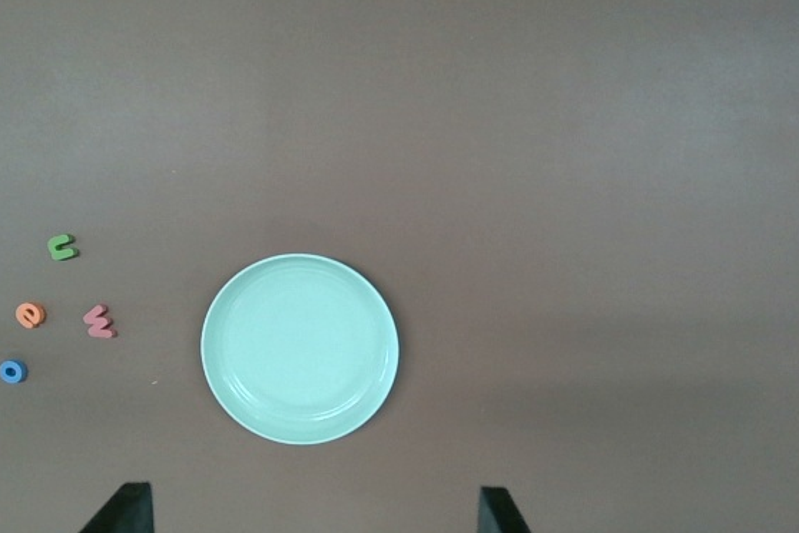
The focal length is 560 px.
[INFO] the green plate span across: 8 inches
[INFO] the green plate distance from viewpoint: 23 inches
